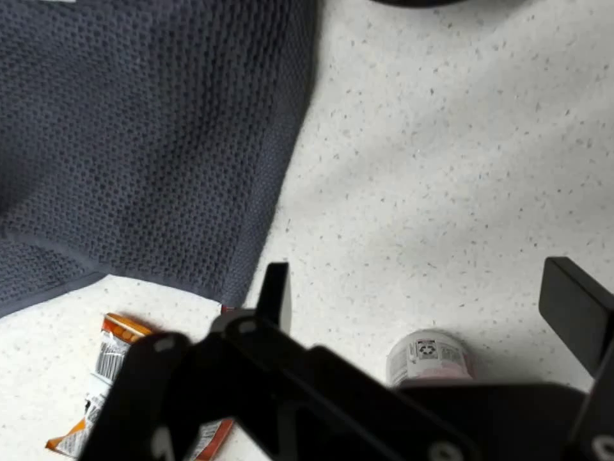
From where this photo was taken, how far away is the surface at (194, 278) in m? Round it. Use a full sentence.
Answer:
Judging by eye, the surface at (194, 278) is 0.31 meters from the camera.
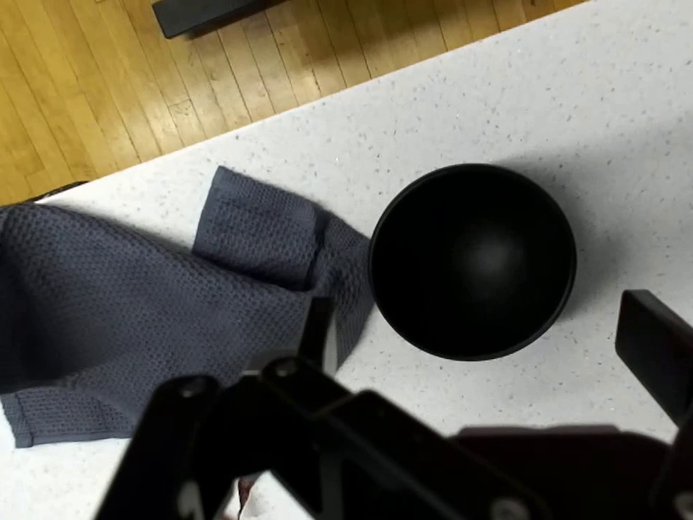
From where this photo was taken, how far away is the surface at (385, 113) in m? Round it. Use a full sentence.
Answer:
Judging by eye, the surface at (385, 113) is 0.34 meters from the camera.
